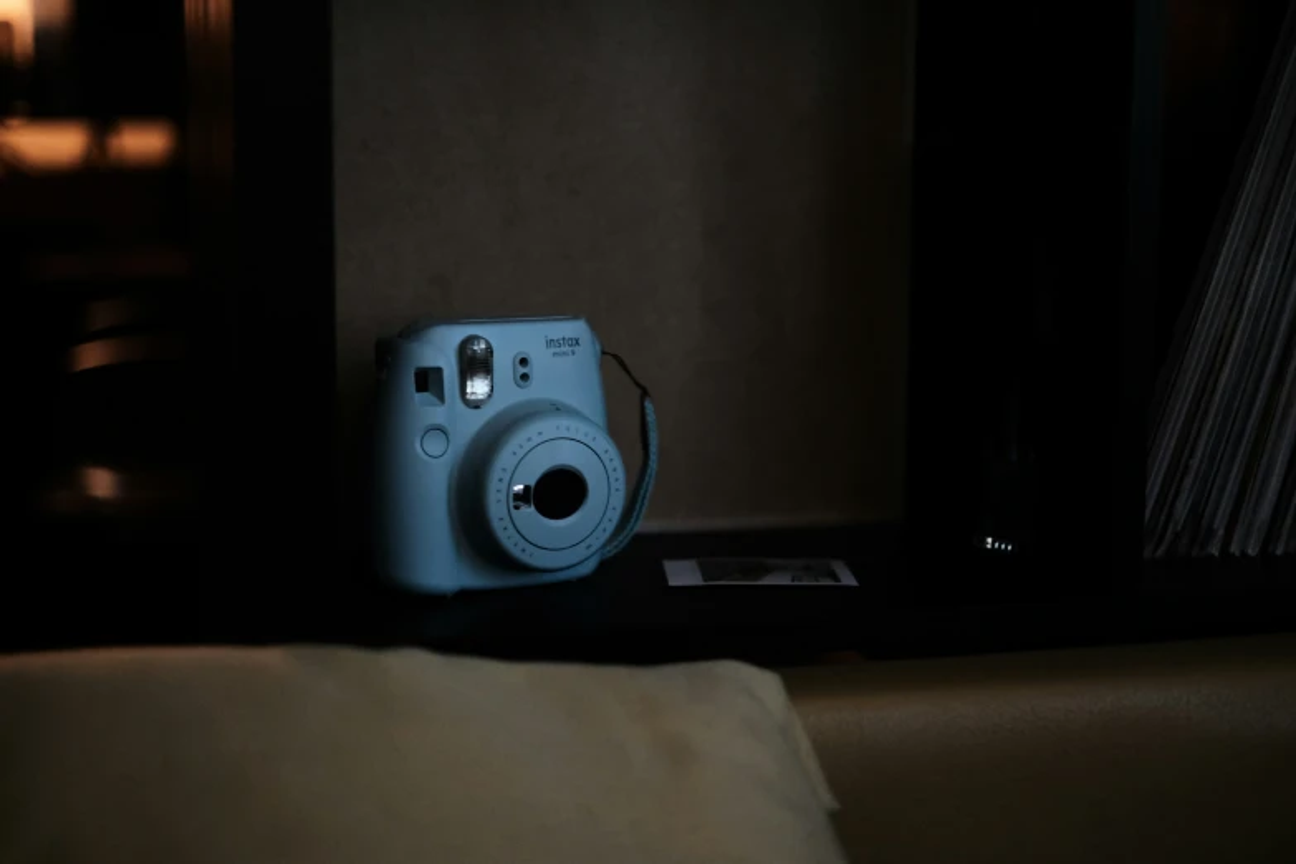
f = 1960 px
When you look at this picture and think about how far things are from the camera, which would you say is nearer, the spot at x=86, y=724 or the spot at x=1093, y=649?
The spot at x=86, y=724 is in front.
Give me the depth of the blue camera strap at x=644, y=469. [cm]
I'd say 88.6 cm.
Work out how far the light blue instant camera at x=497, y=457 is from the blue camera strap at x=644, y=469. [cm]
About 7.9 cm, straight-line.
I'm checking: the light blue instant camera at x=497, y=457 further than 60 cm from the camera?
Yes.
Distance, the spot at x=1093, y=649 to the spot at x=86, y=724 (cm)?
About 43.3 cm.
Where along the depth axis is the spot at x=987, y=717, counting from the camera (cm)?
It's about 81.8 cm away.
